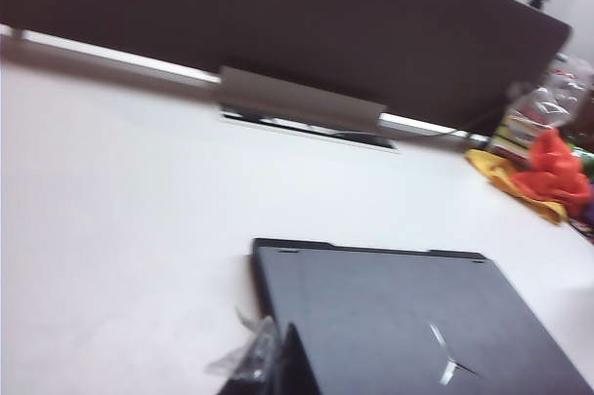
Input: From fingertips to the lid at (391, 317), what's the distance?
Output: 16.1 inches
